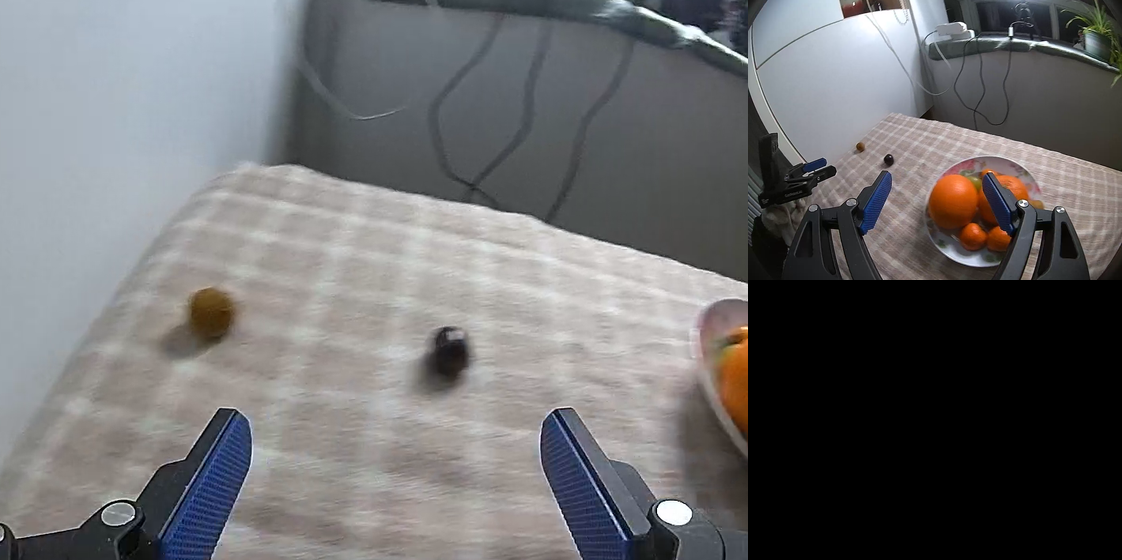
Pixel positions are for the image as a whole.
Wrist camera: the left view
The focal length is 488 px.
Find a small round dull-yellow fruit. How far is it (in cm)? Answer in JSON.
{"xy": [211, 313], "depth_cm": 23.2}
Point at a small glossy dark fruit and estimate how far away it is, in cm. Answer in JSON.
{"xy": [448, 348], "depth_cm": 24.5}
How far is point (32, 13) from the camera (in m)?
0.136
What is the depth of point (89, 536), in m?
0.064
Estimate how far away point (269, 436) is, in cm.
20.4
